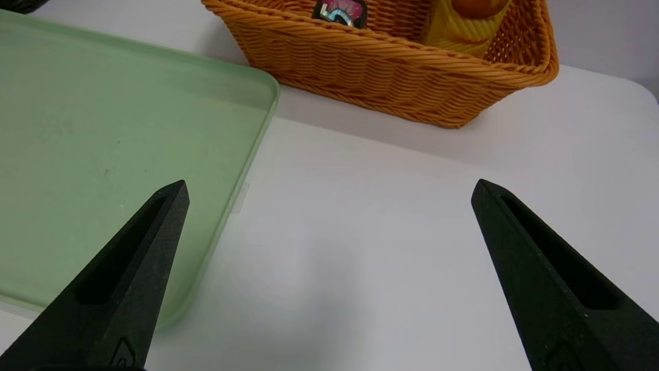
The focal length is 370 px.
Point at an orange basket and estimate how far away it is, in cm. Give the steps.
Location: (369, 67)
Edge pixels: (251, 63), (558, 63)
Span in the image = 558 − 251 = 307 px
Actual span ≈ 26.0 cm
Depth = focal length × actual span / span in the image = 370 × 26.0 / 307 = 31.3 cm
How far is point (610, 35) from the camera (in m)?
0.410
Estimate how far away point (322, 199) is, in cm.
29.8
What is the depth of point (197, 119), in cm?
33.3
